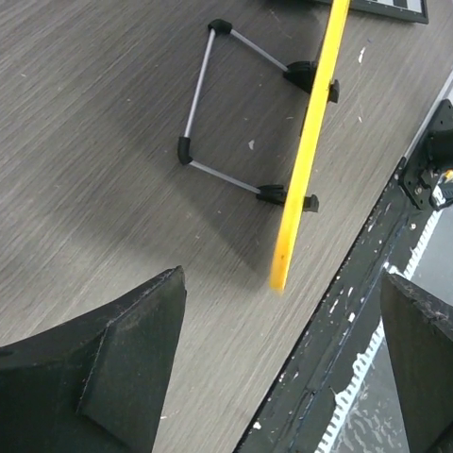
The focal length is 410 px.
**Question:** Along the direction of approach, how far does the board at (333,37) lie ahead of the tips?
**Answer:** 10.1 centimetres in the pointing direction.

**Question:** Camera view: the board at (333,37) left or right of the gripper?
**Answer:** Easy: right.

